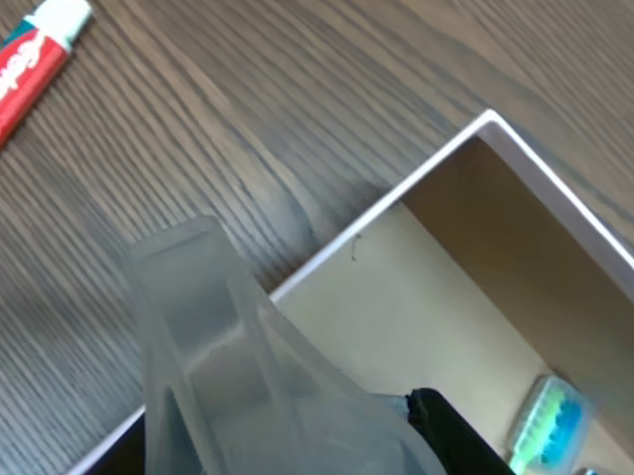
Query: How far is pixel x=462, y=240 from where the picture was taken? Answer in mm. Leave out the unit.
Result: 232
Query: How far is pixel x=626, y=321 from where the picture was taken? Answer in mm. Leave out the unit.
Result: 170
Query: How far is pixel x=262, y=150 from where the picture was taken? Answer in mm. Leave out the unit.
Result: 252
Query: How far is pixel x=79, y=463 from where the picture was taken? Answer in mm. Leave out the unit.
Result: 223
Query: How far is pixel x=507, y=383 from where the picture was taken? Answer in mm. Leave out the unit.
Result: 249
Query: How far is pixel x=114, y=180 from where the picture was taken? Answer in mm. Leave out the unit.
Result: 242
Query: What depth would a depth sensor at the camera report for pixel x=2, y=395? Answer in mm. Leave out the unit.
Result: 225
